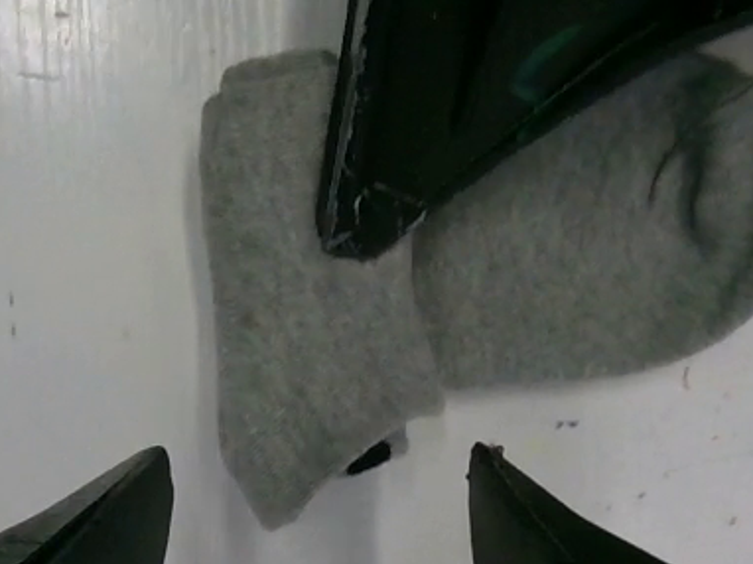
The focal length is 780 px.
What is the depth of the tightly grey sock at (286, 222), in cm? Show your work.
True span ≈ 9.2 cm
Opposite edges: (251, 61), (342, 471)
Span in the image = √((342 − 251)² + (471 − 61)²) = 420 px
Depth = focal length × true span / span in the image = 780 × 9.2 / 420 = 17.1 cm
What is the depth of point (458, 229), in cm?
20.1
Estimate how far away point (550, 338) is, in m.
0.211
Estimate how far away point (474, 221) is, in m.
0.201
